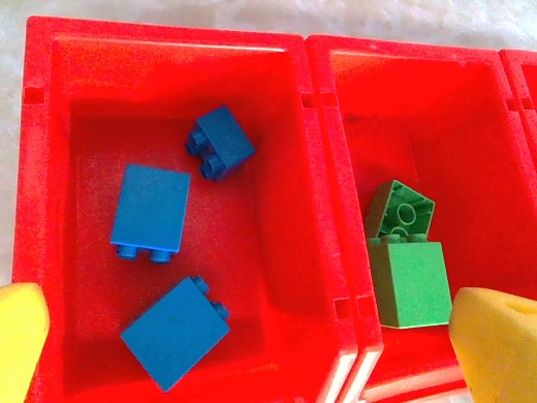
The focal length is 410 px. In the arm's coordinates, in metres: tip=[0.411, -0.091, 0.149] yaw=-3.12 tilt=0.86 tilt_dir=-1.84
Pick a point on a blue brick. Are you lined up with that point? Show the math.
Blue brick: at (180, 330)
Spot straight below the gripper: (178, 308)
Offset right in the picture ≈ 0.002 m
Offset up in the picture ≈ -0.009 m
Picture right, in the arm's axes = (cos(yaw), sin(yaw)) = (cos(-3.12), sin(-3.12)) = (-1.000, -0.022)
Picture up, in the arm's axes = (-sin(yaw), cos(yaw)) = (0.022, -1.000)
Move = offset right × picture right + offset up × picture up = 0.002 × (-1.000, -0.022) + (-0.009) × (0.022, -1.000) = (-0.002, 0.009) m
Goal = tip + move = (0.411, -0.091) + (-0.002, 0.009) = (0.409, -0.082) m
Length of the move = √((-0.002)² + 0.009²) = 0.009 m
Lined up (within 0.02 m)? 0.009 < 0.02, so yes
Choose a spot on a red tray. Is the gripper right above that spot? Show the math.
Red tray: at (115, 93)
Spot straight below the gripper: (178, 308)
Offset right in the picture ≈ -0.039 m
Offset up in the picture ≈ 0.101 m
Picture right, in the arm's axes = (cos(yaw), sin(yaw)) = (cos(-3.12), sin(-3.12)) = (-1.000, -0.022)
Picture up, in the arm's axes = (-sin(yaw), cos(yaw)) = (0.022, -1.000)
Move = offset right × picture right + offset up × picture up = -0.039 × (-1.000, -0.022) + 0.101 × (0.022, -1.000) = (0.041, -0.100) m
Goal = tip + move = (0.411, -0.091) + (0.041, -0.100) = (0.452, -0.191) m
Length of the move = √(0.041² + (-0.100)²) = 0.108 m
Lined up (within 0.02 m)? 0.108 ≥ 0.02, so no
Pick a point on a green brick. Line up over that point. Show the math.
Green brick: at (411, 286)
Spot straight below the gripper: (178, 308)
Offset right in the picture ≈ 0.106 m
Offset up in the picture ≈ 0.010 m
Picture right, in the arm's axes = (cos(yaw), sin(yaw)) = (cos(-3.12), sin(-3.12)) = (-1.000, -0.022)
Picture up, in the arm's axes = (-sin(yaw), cos(yaw)) = (0.022, -1.000)
Move = offset right × picture right + offset up × picture up = 0.106 × (-1.000, -0.022) + 0.010 × (0.022, -1.000) = (-0.106, -0.012) m
Goal = tip + move = (0.411, -0.091) + (-0.106, -0.012) = (0.305, -0.103) m
Length of the move = √((-0.106)² + (-0.012)²) = 0.107 m
Lined up before moving (within 0.02 m)? 0.107 ≥ 0.02, so no
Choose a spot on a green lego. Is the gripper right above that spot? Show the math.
Green lego: at (400, 211)
Spot straight below the gripper: (178, 308)
Offset right in the picture ≈ 0.135 m
Offset up in the picture ≈ 0.057 m
Picture right, in the arm's axes = (cos(yaw), sin(yaw)) = (cos(-3.12), sin(-3.12)) = (-1.000, -0.022)
Picture up, in the arm's axes = (-sin(yaw), cos(yaw)) = (0.022, -1.000)
Move = offset right × picture right + offset up × picture up = 0.135 × (-1.000, -0.022) + 0.057 × (0.022, -1.000) = (-0.134, -0.060) m
Goal = tip + move = (0.411, -0.091) + (-0.134, -0.060) = (0.277, -0.151) m
Length of the move = √((-0.134)² + (-0.060)²) = 0.147 m
Lined up (within 0.02 m)? 0.147 ≥ 0.02, so no
